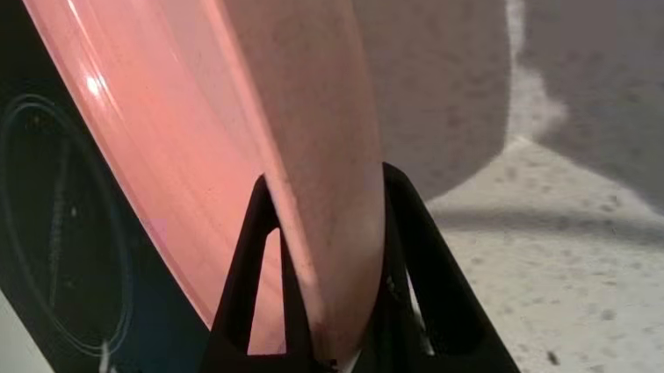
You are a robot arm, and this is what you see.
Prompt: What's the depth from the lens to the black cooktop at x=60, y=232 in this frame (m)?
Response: The estimated depth of the black cooktop at x=60, y=232 from the camera is 0.401 m.

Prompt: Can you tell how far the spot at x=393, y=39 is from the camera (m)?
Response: Relative to the camera, the spot at x=393, y=39 sits at a depth of 0.187 m.

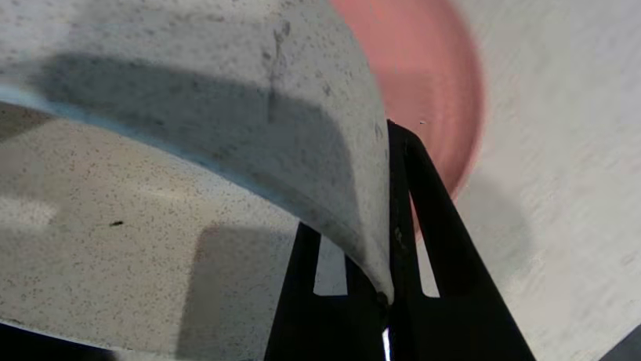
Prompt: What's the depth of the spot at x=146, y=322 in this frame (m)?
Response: The estimated depth of the spot at x=146, y=322 from the camera is 0.169 m.

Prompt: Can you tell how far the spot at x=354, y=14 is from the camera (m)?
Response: Relative to the camera, the spot at x=354, y=14 sits at a depth of 0.269 m.

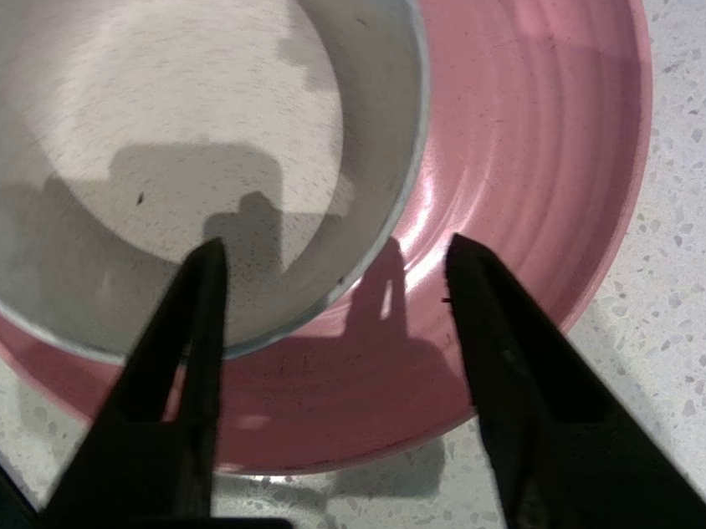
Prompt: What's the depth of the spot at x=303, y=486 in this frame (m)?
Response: The estimated depth of the spot at x=303, y=486 from the camera is 0.167 m.

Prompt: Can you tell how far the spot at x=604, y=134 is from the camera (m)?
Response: Relative to the camera, the spot at x=604, y=134 sits at a depth of 0.156 m.

